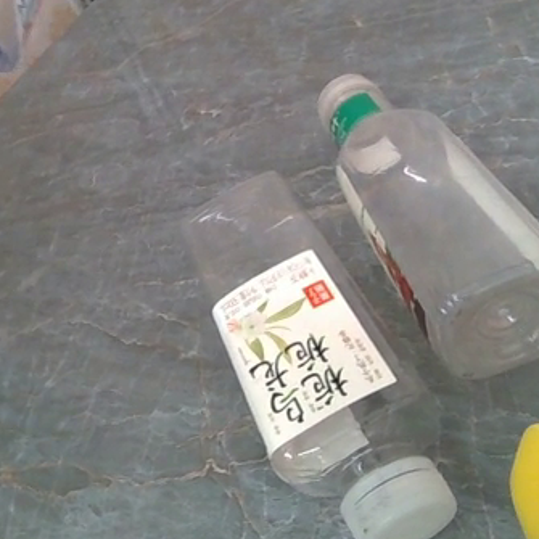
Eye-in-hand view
Getting the TCP in line with the white cap at <403, 502> takes 7.2 centimetres right and 11.7 centimetres down.
The distance from the fingertips to the white label at <306, 357> is 18.1 centimetres.
The white cap at <403, 502> lies ahead of the gripper tips, along the gripper axis, by 8.8 centimetres.
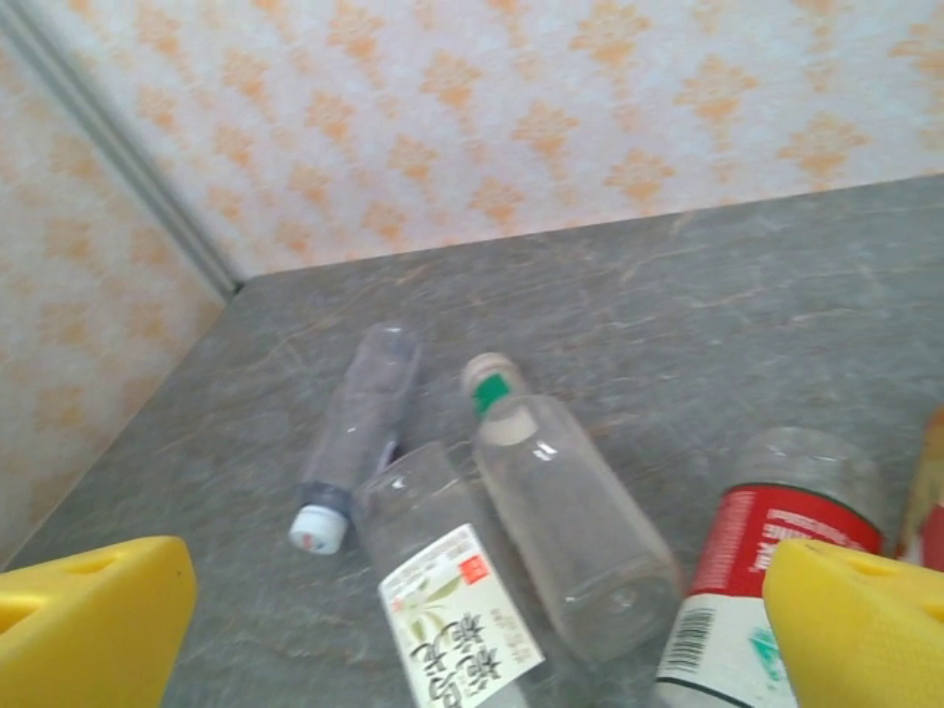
Getting the TCP in line with the white-labelled bottle at <601, 567> takes 5.2 centimetres right and 11.6 centimetres down.
The distance from the fingertips to the red label at <758, 515> is 18.9 centimetres.
The white-labelled bottle at <601, 567> lies ahead of the gripper tips, along the gripper axis, by 10.9 centimetres.
